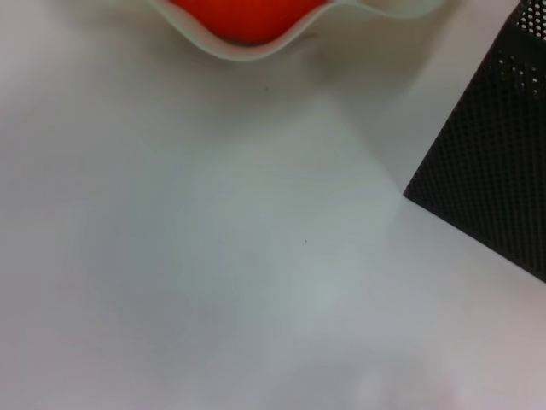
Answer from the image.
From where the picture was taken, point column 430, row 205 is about 218mm away.
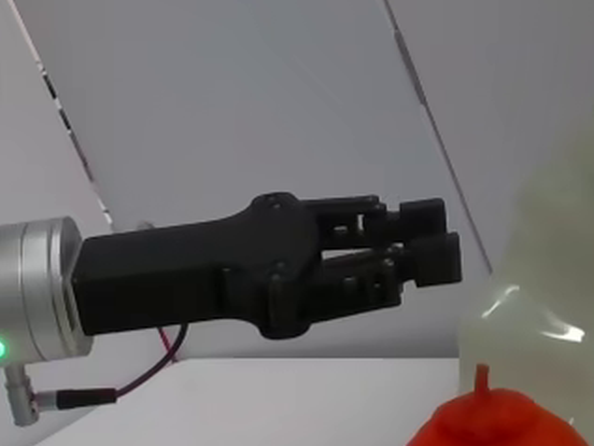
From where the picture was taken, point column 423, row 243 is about 450mm away.
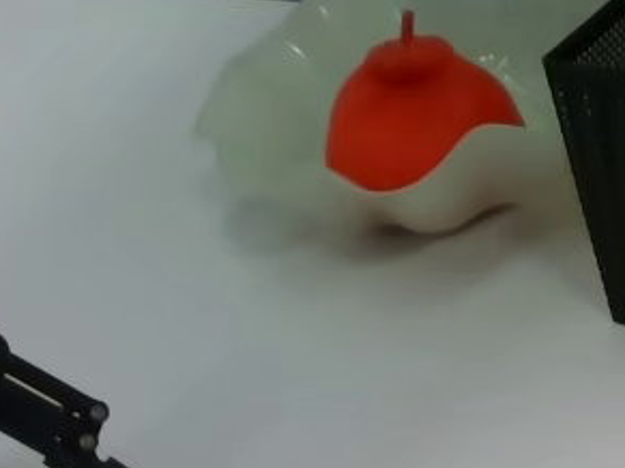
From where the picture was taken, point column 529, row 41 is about 625mm away.
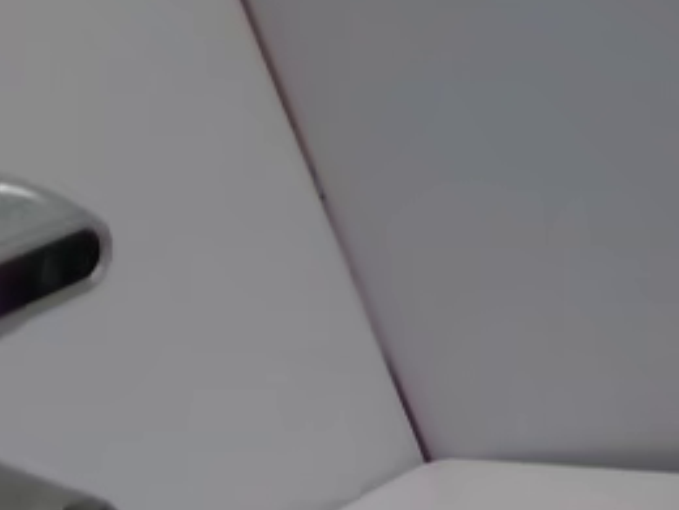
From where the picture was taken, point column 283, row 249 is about 1014mm away.
